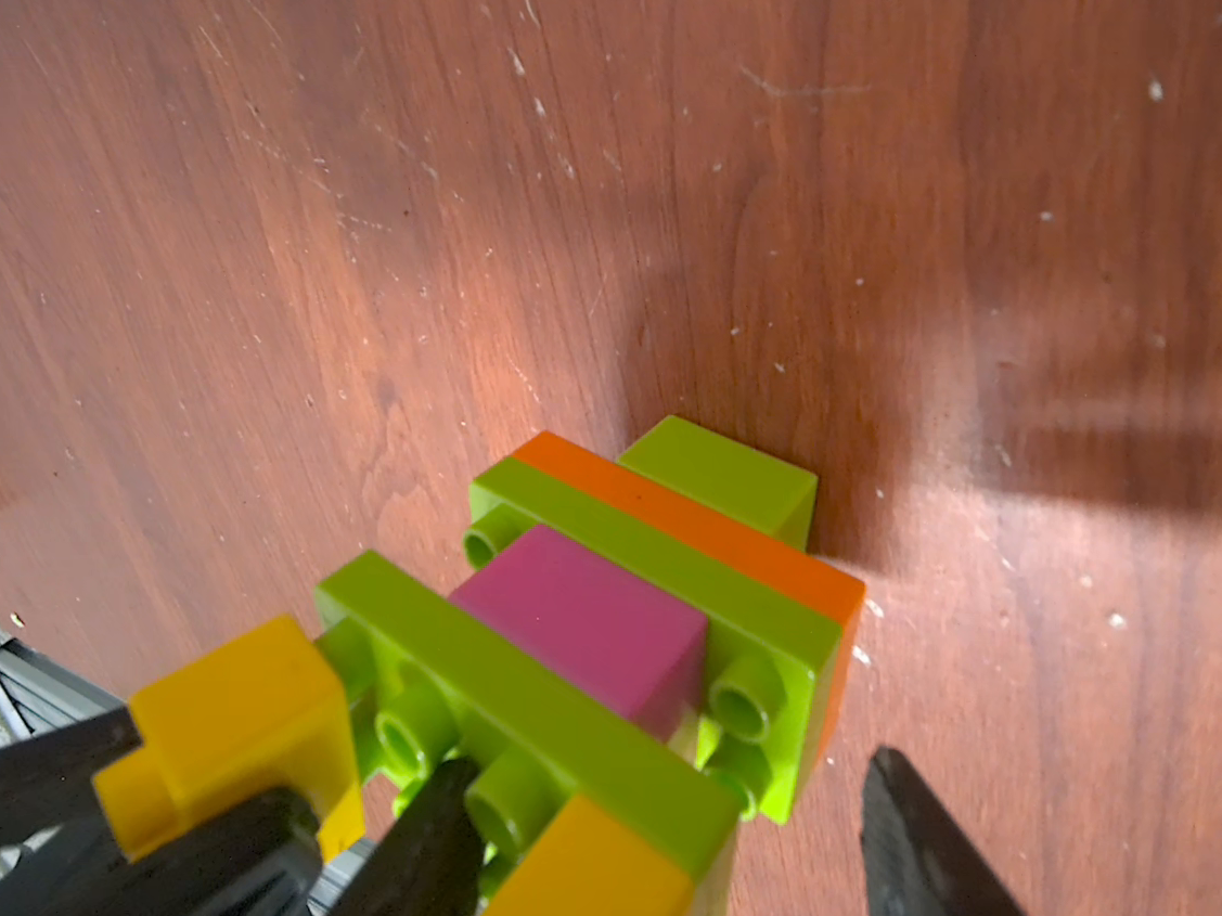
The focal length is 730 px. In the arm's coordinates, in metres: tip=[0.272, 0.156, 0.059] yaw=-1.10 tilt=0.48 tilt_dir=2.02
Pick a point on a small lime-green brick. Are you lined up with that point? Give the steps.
Small lime-green brick: at (723, 472)
Where the gripper would land: (720, 731)
Error right in the picture: about -0.015 m
Error up in the picture: about 0.018 m
Picture right, in the arm's axes = (cos(yaw), sin(yaw)) = (cos(-1.10), sin(-1.10)) = (0.454, -0.891)
Picture up, in the arm's axes = (-sin(yaw), cos(yaw)) = (0.891, 0.454)
Move = error right * picture right + error up * picture up = -0.015 * (0.454, -0.891) + 0.018 * (0.891, 0.454) = (0.009, 0.022) m
Target = tip + move = (0.272, 0.156) + (0.009, 0.022) = (0.281, 0.178) m
Distance to move = sqrt(0.009^2 + 0.022^2) = 0.024 m
Lined up (within 0.02 m)? 0.024 >= 0.02, so no
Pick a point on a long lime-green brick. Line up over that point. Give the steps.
Long lime-green brick: at (653, 555)
Where the gripper would land: (720, 731)
Error right in the picture: about -0.015 m
Error up in the picture: about 0.019 m
Picture right, in the arm's axes = (cos(yaw), sin(yaw)) = (cos(-1.10), sin(-1.10)) = (0.454, -0.891)
Picture up, in the arm's axes = (-sin(yaw), cos(yaw)) = (0.891, 0.454)
Move = error right * picture right + error up * picture up = -0.015 * (0.454, -0.891) + 0.019 * (0.891, 0.454) = (0.010, 0.022) m
Target = tip + move = (0.272, 0.156) + (0.010, 0.022) = (0.282, 0.178) m
Distance to move = sqrt(0.010^2 + 0.022^2) = 0.024 m
Lined up to begin with (within 0.02 m)? 0.024 >= 0.02, so no
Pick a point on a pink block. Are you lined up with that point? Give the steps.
Pink block: at (587, 622)
Where the gripper would land: (720, 731)
Error right in the picture: about -0.017 m
Error up in the picture: about 0.018 m
Picture right, in the arm's axes = (cos(yaw), sin(yaw)) = (cos(-1.10), sin(-1.10)) = (0.454, -0.891)
Picture up, in the arm's axes = (-sin(yaw), cos(yaw)) = (0.891, 0.454)
Move = error right * picture right + error up * picture up = -0.017 * (0.454, -0.891) + 0.018 * (0.891, 0.454) = (0.008, 0.023) m
Target = tip + move = (0.272, 0.156) + (0.008, 0.023) = (0.280, 0.179) m
Distance to move = sqrt(0.008^2 + 0.023^2) = 0.024 m
Lined up (within 0.02 m)? 0.024 >= 0.02, so no
